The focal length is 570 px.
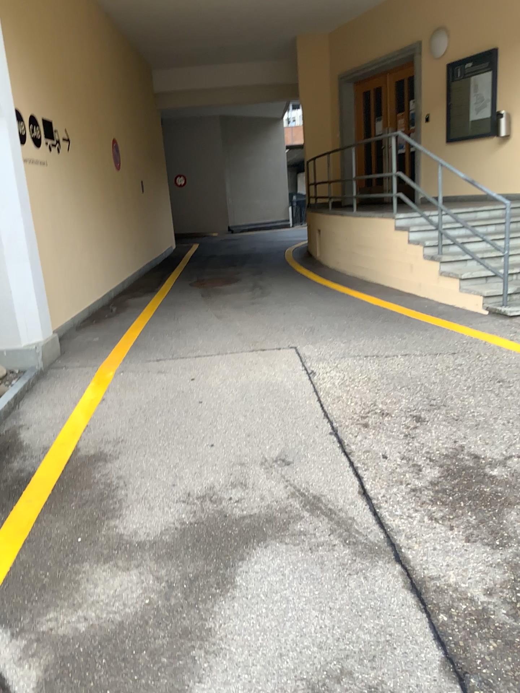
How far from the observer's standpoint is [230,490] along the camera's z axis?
2959mm

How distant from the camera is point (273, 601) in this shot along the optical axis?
7.11 feet

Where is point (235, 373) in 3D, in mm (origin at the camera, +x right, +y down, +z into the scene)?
(-183, 274, 4535)

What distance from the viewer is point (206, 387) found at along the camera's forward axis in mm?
4324

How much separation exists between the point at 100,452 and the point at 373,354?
2318 mm

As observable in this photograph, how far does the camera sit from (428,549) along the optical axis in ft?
7.73

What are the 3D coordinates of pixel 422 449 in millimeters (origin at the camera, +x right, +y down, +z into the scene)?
(902, 609, 3170)

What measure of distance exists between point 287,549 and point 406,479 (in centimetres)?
78

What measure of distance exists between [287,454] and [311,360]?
152 centimetres

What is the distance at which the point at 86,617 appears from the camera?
2184 millimetres

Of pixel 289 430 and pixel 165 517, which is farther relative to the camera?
pixel 289 430

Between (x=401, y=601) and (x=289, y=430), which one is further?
(x=289, y=430)

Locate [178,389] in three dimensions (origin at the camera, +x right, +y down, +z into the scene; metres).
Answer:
(-0.60, 0.38, 4.32)

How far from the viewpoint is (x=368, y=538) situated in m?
2.46

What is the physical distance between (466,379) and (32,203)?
3.75 meters

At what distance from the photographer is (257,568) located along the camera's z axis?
2.35 meters

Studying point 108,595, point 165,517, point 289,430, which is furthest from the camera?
point 289,430

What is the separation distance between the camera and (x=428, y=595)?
6.94 ft

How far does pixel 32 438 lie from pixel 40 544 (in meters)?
1.18

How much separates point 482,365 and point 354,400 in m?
1.15

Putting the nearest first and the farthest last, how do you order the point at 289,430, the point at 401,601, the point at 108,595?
the point at 401,601
the point at 108,595
the point at 289,430

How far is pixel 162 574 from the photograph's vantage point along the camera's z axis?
2.38 metres
